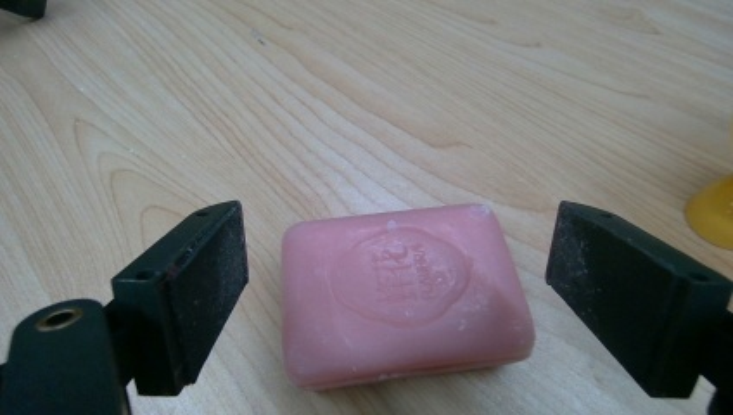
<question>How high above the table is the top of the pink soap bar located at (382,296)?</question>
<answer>0.028 meters</answer>
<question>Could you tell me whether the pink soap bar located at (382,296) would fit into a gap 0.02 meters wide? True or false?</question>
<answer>False</answer>
